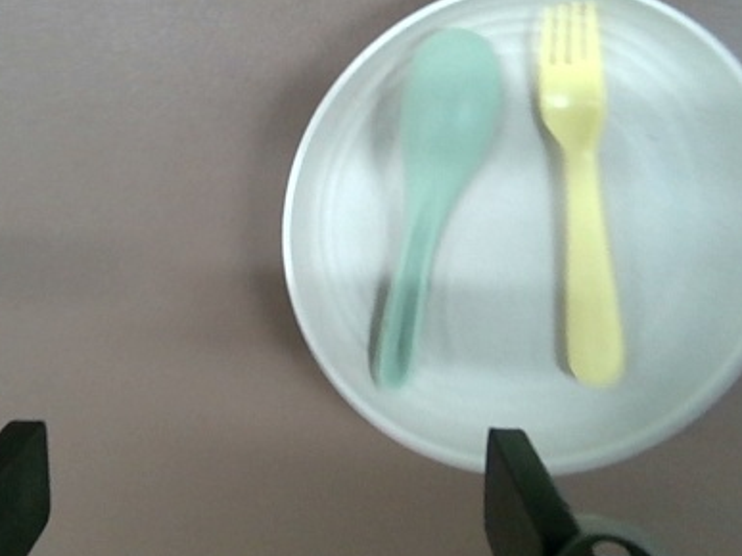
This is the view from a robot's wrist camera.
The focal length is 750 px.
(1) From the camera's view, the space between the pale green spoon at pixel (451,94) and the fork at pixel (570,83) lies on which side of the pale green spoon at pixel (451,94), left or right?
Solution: right
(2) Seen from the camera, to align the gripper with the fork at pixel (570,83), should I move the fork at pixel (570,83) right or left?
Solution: left
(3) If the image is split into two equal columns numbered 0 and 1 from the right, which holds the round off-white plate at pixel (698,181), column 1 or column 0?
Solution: column 0
